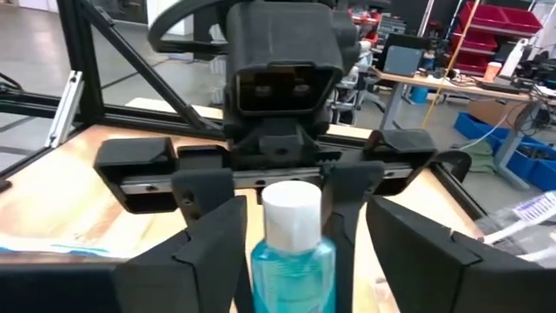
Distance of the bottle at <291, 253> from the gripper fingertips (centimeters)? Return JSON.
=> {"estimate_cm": 1.9}
